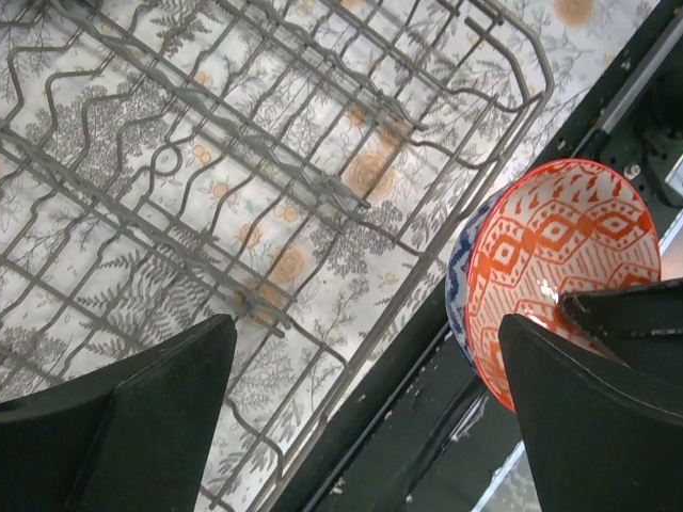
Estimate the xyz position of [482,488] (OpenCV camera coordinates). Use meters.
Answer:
(0.131, 0.215, 0.411)

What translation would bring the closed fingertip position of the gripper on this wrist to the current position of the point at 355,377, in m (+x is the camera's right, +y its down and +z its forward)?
(0.004, 0.086, 0.255)

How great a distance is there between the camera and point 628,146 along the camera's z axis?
1.384ft

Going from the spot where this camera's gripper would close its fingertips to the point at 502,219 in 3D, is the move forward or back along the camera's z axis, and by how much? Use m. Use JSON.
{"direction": "forward", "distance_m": 0.077}

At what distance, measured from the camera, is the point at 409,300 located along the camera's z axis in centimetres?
40.8

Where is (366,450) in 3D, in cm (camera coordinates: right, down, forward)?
(2.3, 17.3, 40.3)

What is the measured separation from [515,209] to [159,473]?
0.19m

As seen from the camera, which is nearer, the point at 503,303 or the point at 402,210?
the point at 503,303

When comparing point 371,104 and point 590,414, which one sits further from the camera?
point 371,104

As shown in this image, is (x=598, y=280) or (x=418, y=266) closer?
(x=598, y=280)

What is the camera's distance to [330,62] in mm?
398

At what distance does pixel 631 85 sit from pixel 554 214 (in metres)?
0.30

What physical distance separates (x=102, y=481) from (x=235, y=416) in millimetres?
333

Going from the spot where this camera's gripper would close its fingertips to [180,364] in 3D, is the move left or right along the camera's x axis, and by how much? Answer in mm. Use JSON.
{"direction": "left", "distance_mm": 46}

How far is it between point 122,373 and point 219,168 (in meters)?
0.32

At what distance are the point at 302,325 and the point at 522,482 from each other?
0.26 m

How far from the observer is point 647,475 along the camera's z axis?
67 mm

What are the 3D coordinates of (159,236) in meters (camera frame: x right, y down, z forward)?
(-0.146, -0.016, 0.382)

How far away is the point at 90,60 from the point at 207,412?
0.36 metres

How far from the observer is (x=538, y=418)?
0.11 metres

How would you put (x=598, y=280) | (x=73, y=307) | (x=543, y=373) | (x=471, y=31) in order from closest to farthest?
1. (x=543, y=373)
2. (x=598, y=280)
3. (x=73, y=307)
4. (x=471, y=31)

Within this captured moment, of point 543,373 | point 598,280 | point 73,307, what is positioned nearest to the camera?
point 543,373

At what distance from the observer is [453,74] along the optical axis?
1.344 ft

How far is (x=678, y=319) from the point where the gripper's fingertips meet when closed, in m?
0.15

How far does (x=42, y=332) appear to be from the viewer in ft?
1.21

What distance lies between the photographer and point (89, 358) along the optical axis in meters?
0.38

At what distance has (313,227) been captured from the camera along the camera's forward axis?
15.73 inches
